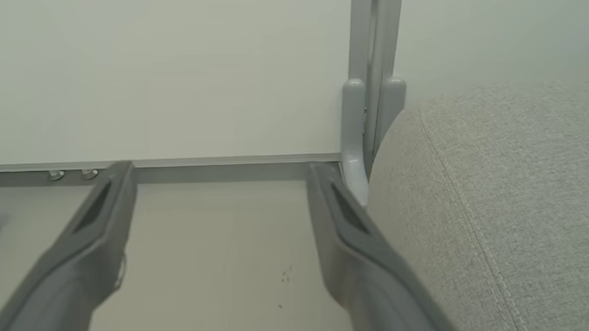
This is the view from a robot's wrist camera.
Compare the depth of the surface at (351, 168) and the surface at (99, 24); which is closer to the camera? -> The surface at (99, 24)
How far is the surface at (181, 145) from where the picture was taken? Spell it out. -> Eighty-six centimetres
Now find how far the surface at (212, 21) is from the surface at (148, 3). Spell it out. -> Twelve centimetres
